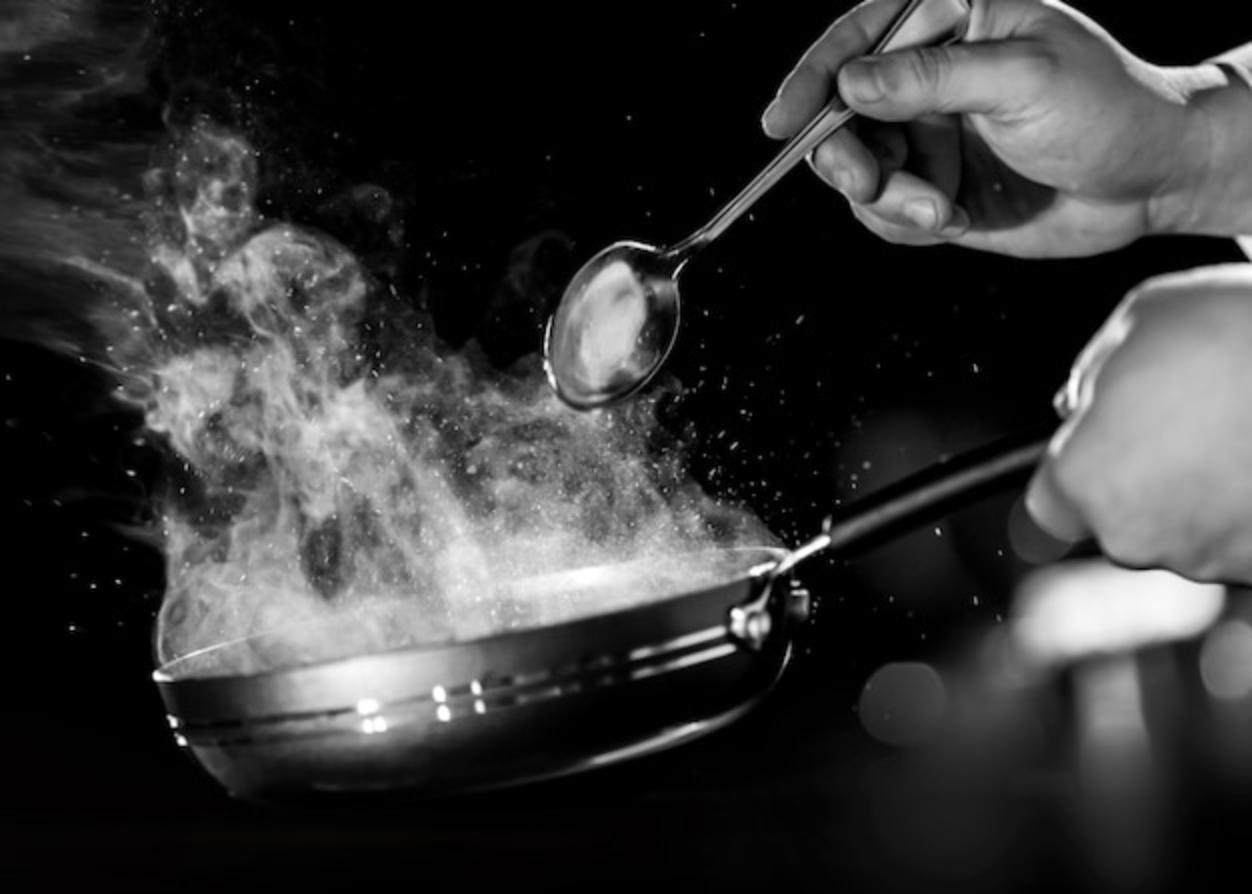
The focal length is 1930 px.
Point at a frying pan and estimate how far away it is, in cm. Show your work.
Position in the image: (545, 671)
Opposite edges: (209, 773), (1037, 461)
Span in pixels = sqrt((1037 - 209)**2 + (773 - 461)**2) = 885 px
Physical span ~ 29.1 cm
Depth = focal length * physical span / span in pixels = 1930 * 29.1 / 885 = 63.5 cm
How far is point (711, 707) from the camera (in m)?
0.655
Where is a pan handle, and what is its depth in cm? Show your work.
Position in the image: (897, 515)
Opposite edges: (729, 619), (1053, 427)
Span in pixels = sqrt((1053 - 729)**2 + (619 - 427)**2) = 377 px
Physical span ~ 12.2 cm
Depth = focal length * physical span / span in pixels = 1930 * 12.2 / 377 = 62.5 cm
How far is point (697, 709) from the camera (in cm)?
65.0
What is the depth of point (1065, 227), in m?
0.939
